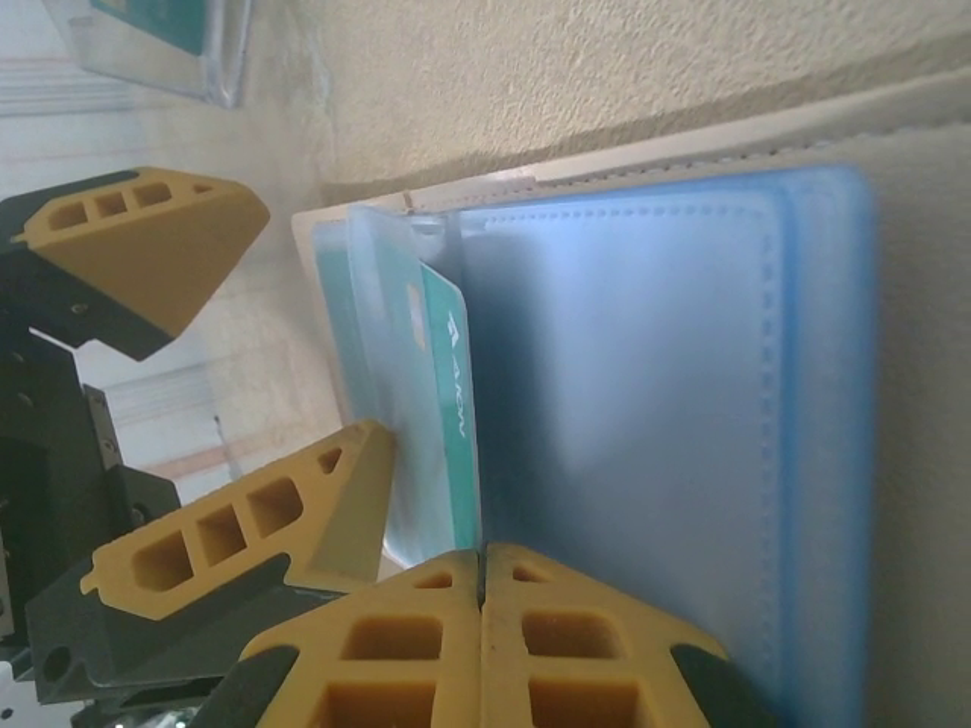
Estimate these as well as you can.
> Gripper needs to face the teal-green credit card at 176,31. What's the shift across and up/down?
10.4 cm left and 8.2 cm up.
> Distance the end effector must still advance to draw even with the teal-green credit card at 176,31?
About 15.5 cm.
